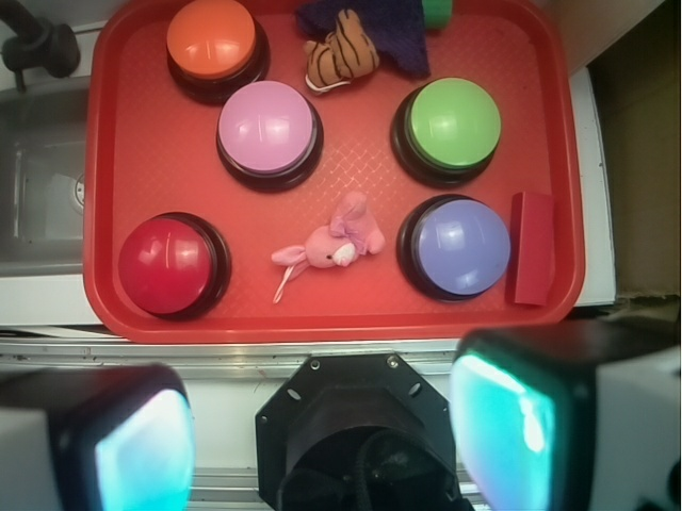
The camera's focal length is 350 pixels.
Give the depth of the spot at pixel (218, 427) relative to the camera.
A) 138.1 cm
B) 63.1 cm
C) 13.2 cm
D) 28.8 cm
D
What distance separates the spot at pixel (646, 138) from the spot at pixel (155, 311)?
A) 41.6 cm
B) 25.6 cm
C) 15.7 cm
A
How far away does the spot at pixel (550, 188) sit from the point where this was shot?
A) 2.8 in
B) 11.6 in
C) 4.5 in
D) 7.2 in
B
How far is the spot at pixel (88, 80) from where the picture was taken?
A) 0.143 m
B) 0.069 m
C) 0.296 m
C
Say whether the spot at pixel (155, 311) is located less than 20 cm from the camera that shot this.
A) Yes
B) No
B
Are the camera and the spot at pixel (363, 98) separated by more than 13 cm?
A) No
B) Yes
B
